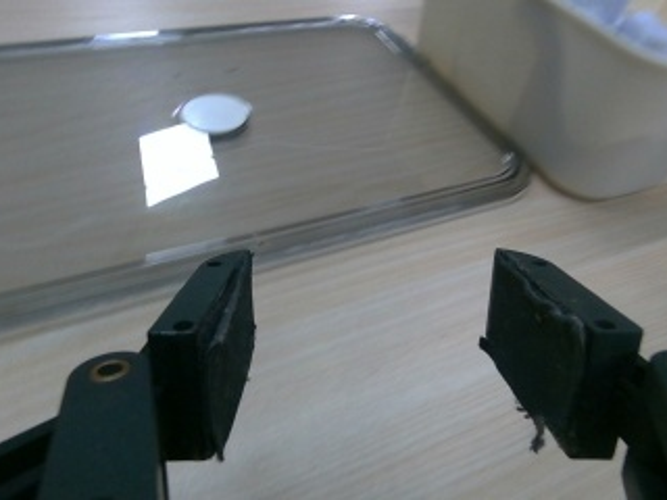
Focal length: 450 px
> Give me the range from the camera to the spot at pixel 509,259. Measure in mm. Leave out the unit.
94
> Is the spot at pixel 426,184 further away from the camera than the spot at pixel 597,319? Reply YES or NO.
YES
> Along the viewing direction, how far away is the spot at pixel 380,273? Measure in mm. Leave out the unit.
182
